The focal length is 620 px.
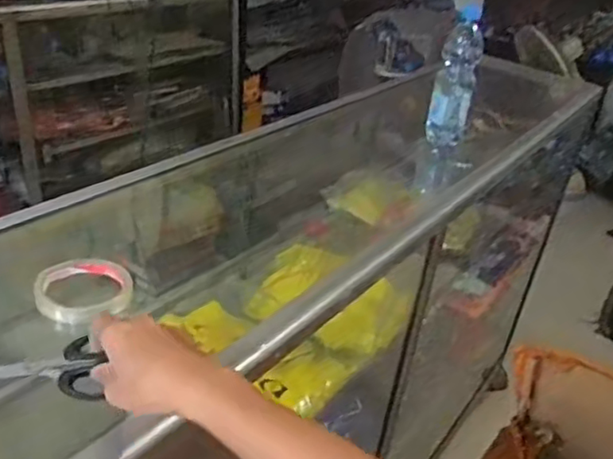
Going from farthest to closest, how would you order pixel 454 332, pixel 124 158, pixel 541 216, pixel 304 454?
pixel 124 158 → pixel 541 216 → pixel 454 332 → pixel 304 454

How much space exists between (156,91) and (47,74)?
1.677 ft

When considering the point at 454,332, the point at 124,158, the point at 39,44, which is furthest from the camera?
the point at 124,158

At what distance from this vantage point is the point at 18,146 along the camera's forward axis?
1.968 m

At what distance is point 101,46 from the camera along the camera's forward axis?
2191 millimetres

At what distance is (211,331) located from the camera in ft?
2.932

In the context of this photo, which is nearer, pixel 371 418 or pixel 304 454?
pixel 304 454

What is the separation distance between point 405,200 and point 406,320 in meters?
0.373

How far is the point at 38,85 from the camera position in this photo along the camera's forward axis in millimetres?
2238

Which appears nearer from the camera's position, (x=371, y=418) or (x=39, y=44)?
(x=371, y=418)

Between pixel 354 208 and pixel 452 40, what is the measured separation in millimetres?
453

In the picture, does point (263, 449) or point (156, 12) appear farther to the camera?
point (156, 12)

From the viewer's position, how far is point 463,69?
1.099 metres

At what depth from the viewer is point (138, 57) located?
2357 mm

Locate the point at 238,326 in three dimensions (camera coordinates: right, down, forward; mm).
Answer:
(-98, 140, 907)

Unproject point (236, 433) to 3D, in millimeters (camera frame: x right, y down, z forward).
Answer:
(-43, 127, 391)

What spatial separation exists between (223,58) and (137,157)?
0.556 meters

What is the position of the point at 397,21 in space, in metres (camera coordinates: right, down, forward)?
(0.343, -0.777, 2.327)

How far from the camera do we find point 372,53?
249.6 centimetres

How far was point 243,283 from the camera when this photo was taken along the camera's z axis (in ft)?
3.414

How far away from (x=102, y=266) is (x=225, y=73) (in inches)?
85.81

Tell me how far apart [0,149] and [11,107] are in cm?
13.8

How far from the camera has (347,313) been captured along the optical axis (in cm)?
95.0
